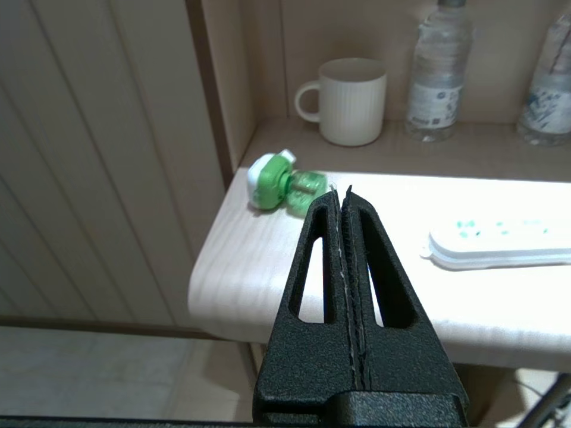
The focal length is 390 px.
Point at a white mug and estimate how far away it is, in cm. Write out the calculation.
Pixel: (351, 84)
Endpoints: (294, 97), (384, 104)
Size in the image = √((384 - 294)² + (104 - 97)²) = 90 px
Actual size ≈ 12.2 cm
Depth = focal length × actual size / size in the image = 390 × 12.2 / 90 = 52.9 cm
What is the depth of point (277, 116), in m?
0.61
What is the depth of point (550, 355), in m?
0.34
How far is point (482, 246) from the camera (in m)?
0.36
